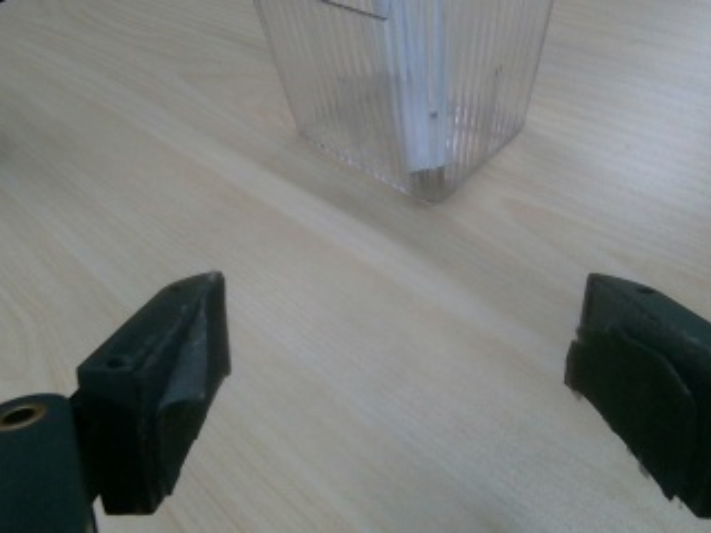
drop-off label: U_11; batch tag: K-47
How far is the point at (3, 349) from me, looking through this camera? Use a full sentence. In camera coordinates, the point at (3, 349) has a depth of 207 mm.
What's the range from the camera to the ribbed cup located at (403, 92)? Use a full sentence. The distance from the camera to the ribbed cup located at (403, 92) is 184 mm.
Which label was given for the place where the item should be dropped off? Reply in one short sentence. The drop-off label is U_11.
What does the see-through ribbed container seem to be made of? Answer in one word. Plastic
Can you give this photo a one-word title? Reaching
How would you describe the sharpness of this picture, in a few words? Slightly soft and grainy
